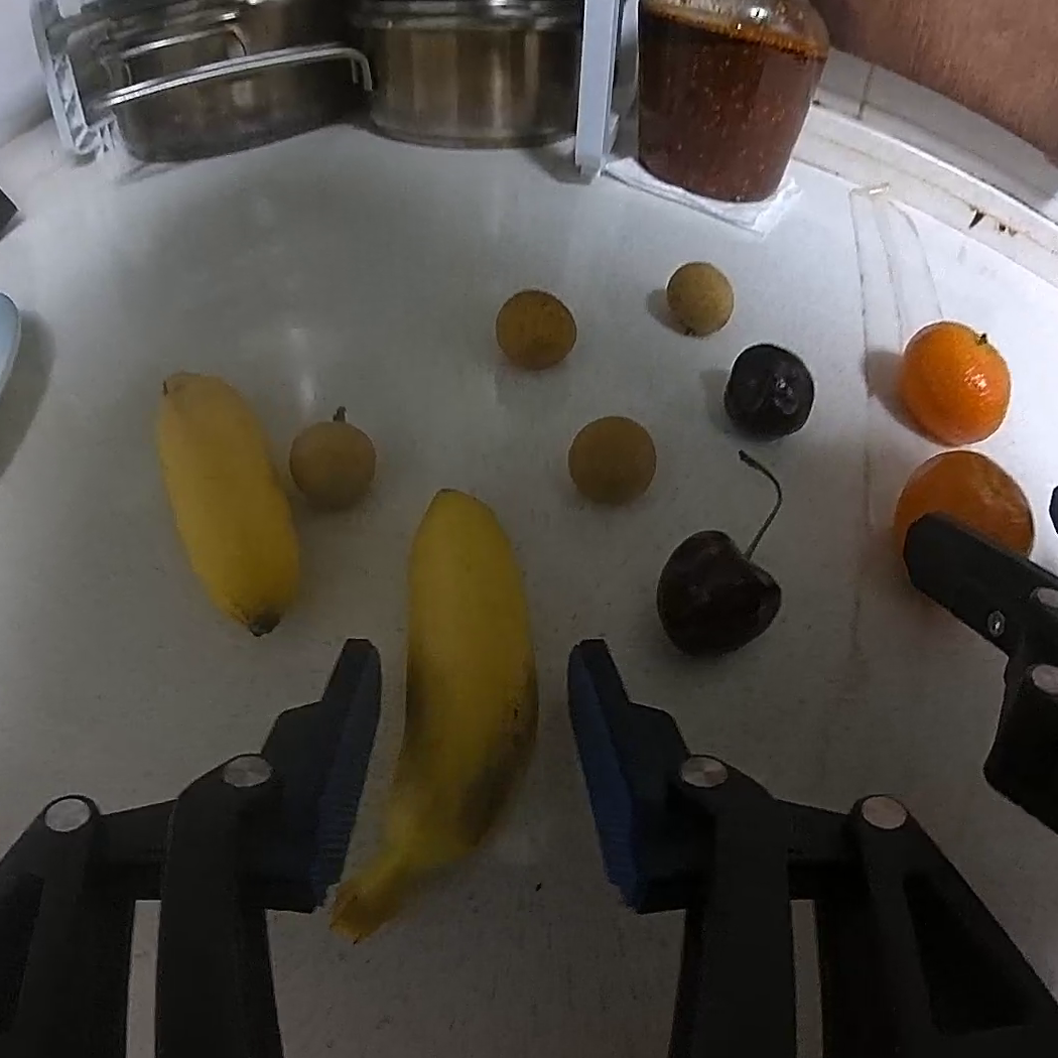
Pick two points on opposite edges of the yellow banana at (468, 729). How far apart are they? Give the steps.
Real size: about 2.4 cm
Edges: (406, 716), (532, 743)
Size in the image = sqrt((532 - 406)^2 + (743 - 716)^2) = 129 px
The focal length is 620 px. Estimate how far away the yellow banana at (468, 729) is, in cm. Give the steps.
Depth = focal length * real size / size in the image = 620 * 2.4 / 129 = 11.5 cm
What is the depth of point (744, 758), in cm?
12.4
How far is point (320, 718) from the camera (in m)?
0.089
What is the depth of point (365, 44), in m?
0.292
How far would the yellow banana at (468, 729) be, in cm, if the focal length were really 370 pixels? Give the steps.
Depth = focal length * real size / size in the image = 370 * 2.4 / 129 = 6.9 cm
